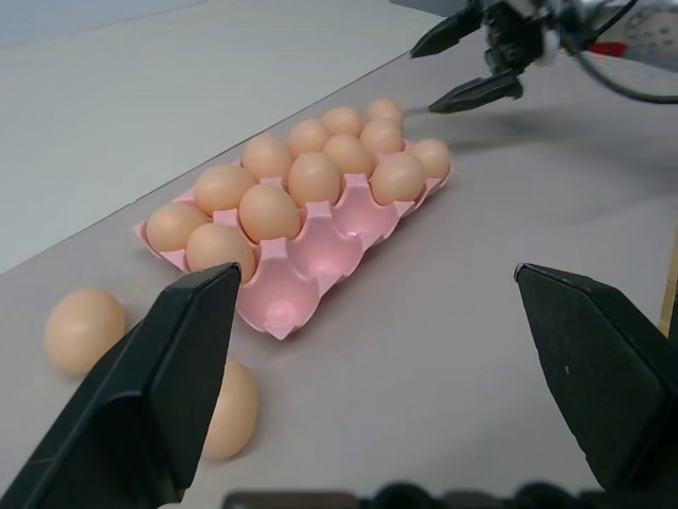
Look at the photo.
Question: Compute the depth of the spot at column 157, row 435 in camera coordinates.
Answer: 6.1 centimeters

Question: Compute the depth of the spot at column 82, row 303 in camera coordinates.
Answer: 22.1 centimeters

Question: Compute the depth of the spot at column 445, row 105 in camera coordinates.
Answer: 39.2 centimeters

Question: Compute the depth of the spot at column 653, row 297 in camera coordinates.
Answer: 29.0 centimeters

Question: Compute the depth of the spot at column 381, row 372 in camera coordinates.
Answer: 23.8 centimeters

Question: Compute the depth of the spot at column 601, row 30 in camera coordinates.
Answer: 34.0 centimeters

